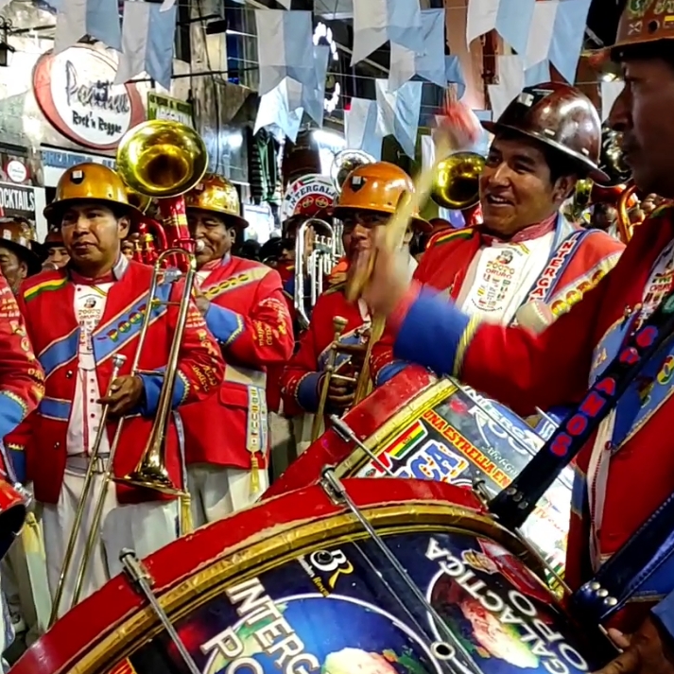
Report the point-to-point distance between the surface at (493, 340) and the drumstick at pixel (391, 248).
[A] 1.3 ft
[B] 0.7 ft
[B]

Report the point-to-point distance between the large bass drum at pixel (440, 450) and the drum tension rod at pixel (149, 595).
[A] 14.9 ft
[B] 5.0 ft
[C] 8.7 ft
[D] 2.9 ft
[D]

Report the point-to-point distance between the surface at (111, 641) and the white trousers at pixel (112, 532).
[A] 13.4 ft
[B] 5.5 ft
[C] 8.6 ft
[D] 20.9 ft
[C]

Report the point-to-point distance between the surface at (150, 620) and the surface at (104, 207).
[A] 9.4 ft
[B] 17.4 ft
[A]

